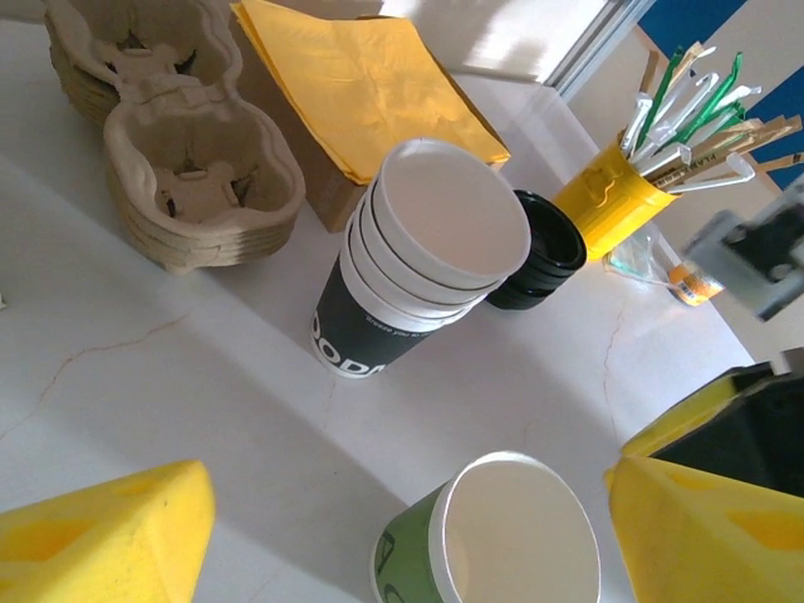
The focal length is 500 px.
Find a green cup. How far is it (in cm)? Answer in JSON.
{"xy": [500, 534], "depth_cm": 27.6}
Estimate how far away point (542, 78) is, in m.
0.807
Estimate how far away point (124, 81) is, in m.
0.327
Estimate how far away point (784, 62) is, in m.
0.591
